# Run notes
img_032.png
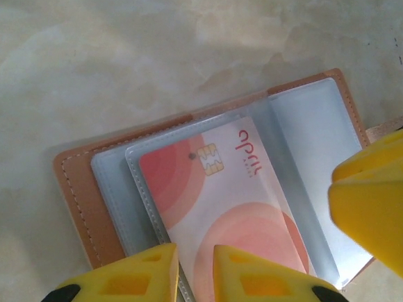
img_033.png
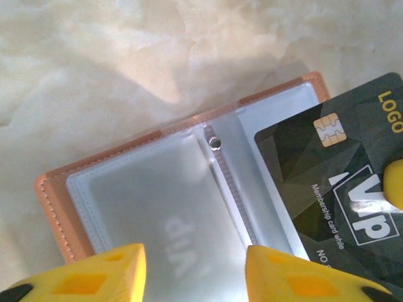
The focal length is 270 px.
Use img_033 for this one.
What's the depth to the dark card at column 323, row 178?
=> ~10.7 cm.
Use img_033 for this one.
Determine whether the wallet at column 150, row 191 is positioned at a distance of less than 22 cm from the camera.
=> Yes.
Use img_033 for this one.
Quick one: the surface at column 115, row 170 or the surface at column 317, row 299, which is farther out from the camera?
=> The surface at column 115, row 170.
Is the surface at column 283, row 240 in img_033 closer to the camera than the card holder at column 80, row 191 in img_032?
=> No.
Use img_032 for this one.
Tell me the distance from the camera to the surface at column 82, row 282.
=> ~6.4 cm.
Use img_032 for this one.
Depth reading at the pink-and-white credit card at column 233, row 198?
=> ~11.1 cm.
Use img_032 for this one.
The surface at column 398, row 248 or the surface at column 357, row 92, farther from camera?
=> The surface at column 357, row 92.
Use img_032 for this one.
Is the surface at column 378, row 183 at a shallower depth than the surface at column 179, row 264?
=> Yes.
